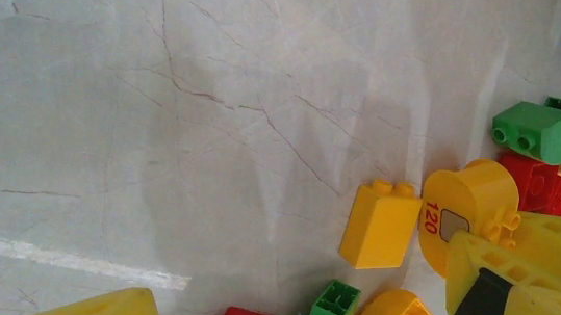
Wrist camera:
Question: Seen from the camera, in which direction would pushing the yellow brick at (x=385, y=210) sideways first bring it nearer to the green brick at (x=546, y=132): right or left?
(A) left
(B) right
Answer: (B) right

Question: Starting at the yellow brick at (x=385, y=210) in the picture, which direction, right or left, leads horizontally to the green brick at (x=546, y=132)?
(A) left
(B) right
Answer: (B) right

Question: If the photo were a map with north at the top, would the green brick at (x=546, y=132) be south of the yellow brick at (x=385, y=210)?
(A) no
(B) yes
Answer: (A) no

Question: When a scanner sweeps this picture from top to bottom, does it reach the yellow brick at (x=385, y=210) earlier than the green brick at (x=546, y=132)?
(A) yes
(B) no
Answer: (B) no

